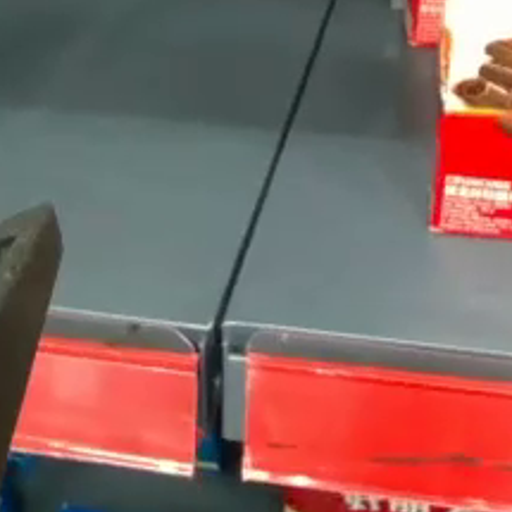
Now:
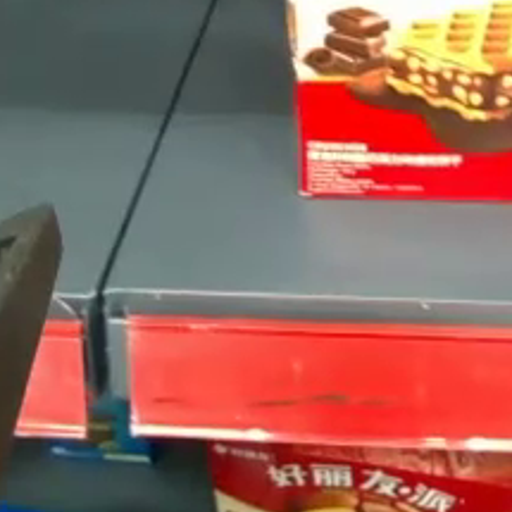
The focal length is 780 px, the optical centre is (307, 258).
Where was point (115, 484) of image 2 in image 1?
[186, 494]
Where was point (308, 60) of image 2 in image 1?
[458, 91]
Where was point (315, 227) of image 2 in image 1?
[445, 267]
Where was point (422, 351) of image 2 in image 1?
out of view
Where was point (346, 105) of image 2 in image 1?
[494, 140]
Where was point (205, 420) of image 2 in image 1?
[323, 471]
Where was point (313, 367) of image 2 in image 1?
[444, 425]
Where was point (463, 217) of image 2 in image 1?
out of view
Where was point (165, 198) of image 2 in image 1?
[285, 224]
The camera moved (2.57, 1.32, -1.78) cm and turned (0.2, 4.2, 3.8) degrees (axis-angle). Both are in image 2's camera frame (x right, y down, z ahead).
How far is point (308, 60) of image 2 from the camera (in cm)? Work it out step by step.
In image 1: (458, 91)
Lens distortion: small
Without the rotation = (458, 91) rotated by (-0.2, -4.2, -3.8) degrees = (388, 88)
Shift in x = 388 − 308 = 80 px
Pixels from centre = 388 − 307 = 81 px
Depth = (focal length × move right − pixels from centre × move ahead) ÷ shift = (780 × 2.57 − 81 × (-1.78)) ÷ 80 = (2004.6 − (-144.18)) ÷ 80 = 2148.78 ÷ 80 = 26.9 cm
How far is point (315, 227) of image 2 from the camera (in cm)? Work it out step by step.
In image 1: (445, 267)
Lens distortion: small
Without the rotation = (445, 267) rotated by (-0.2, -4.2, -3.8) degrees = (387, 262)
Shift in x = 387 − 315 = 72 px
Pixels from centre = 387 − 307 = 80 px
Depth = (focal length × move right − pixels from centre × move ahead) ÷ shift = (780 × 2.57 − 80 × (-1.78)) ÷ 72 = (2004.6 − (-142.4)) ÷ 72 = 2147 ÷ 72 = 29.8 cm
